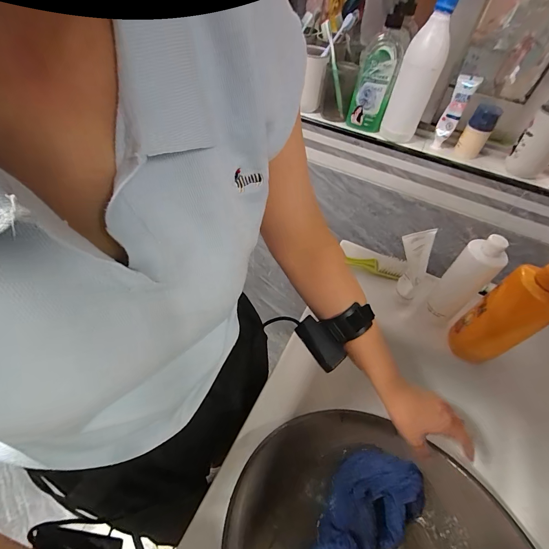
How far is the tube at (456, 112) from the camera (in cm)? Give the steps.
Opposite edges: (473, 75), (431, 148)
True size ≈ 17.9 cm
Size in the image = √((473 - 431)² + (148 - 75)²) = 84 px
Focal length ≈ 310 px
Distance = focal length × true size / size in the image = 310 × 17.9 / 84 = 66.1 cm
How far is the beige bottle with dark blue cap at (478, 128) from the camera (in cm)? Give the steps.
Opposite edges: (492, 104), (462, 159)
True size ≈ 13.9 cm
Size in the image = √((492 - 462)² + (159 - 104)²) = 63 px
Distance = focal length × true size / size in the image = 310 × 13.9 / 63 = 68.4 cm
